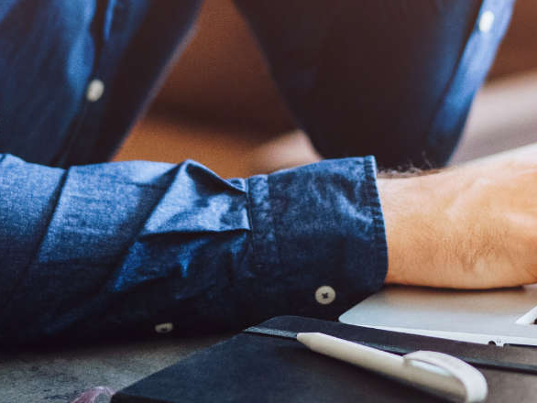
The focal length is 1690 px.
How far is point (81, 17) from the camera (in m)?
1.05
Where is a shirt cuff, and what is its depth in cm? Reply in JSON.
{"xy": [314, 238], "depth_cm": 83.5}
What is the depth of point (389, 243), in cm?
84.2
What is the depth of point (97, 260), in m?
0.82
